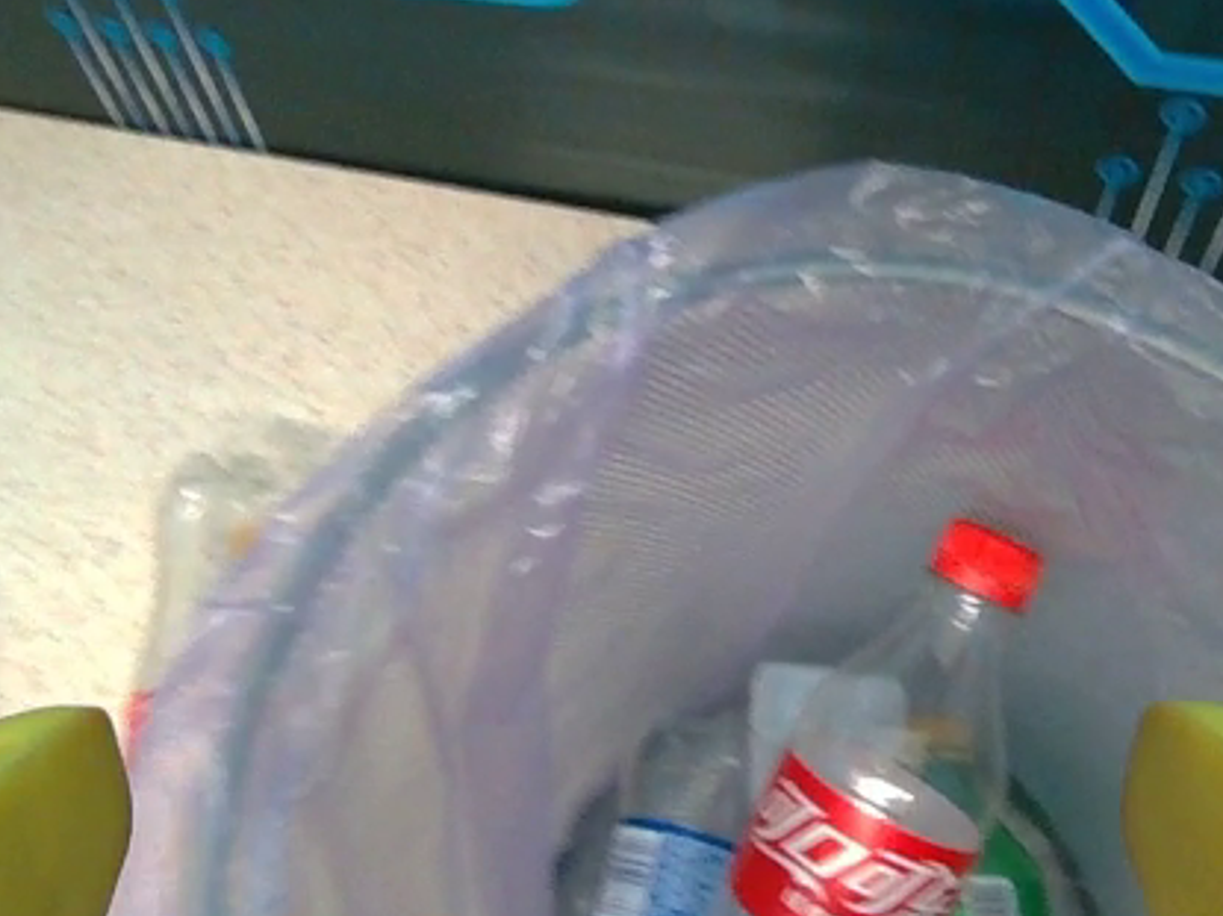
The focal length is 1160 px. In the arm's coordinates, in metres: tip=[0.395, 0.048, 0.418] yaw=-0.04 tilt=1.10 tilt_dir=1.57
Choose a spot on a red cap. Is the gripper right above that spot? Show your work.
Red cap: pixel (976, 558)
Going straight down, the gripper lands: below the image
Error right in the image ≈ 0.084 m
Error up in the image ≈ 0.118 m
Image right, in the arm's axes = (cos(yaw), sin(yaw)) = (cos(-0.04), sin(-0.04)) = (0.999, -0.040)
Image up, in the arm's axes = (-sin(yaw), cos(yaw)) = (0.040, 0.999)
Move = error right * image right + error up * image up = 0.084 * (0.999, -0.040) + 0.118 * (0.040, 0.999) = (0.089, 0.115) m
Target = tip + move = (0.395, 0.048) + (0.089, 0.115) = (0.484, 0.163) m
Length of the move = sqrt(0.089^2 + 0.115^2) = 0.145 m
Lined up (within 0.02 m)? 0.145 >= 0.02, so no
